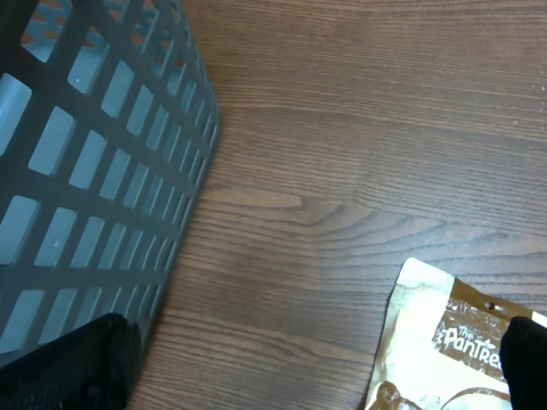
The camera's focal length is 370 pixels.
Question: how far is the snack bag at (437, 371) off the gripper centerline, left or right? I need it in centimeters. Use a full sentence.
Answer: The left/right gap between the gripper fingers and the snack bag measures 10.6cm to the right.

Question: how far is the grey lattice basket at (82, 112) off the gripper centerline, left or right? I need it in centimeters. Use a full sentence.
Answer: The left/right gap between the gripper fingers and the grey lattice basket measures 10.0cm to the left.

Question: In the gripper's frame, where vertically is the grey lattice basket compared with the gripper's line of pointing? I need it in centimeters. Use a full sentence.
Answer: The gripper's vertical error to the grey lattice basket, expressed in its own frame, is 3.8cm up.

Question: Need the vertical delta between the gripper's pointing axis and the snack bag in tool coordinates. I need it in centimeters. Use a full sentence.
Answer: In the wrist view, the vertical jog that puts the tool tip in line with the snack bag is 18.5cm down.

Question: From the fingertips, how far forward (along the gripper axis) is the snack bag? I need it in centimeters. Use a full sentence.
Answer: Moving straight along its axis, the tool tip reaches the level of the snack bag after 14.3cm.

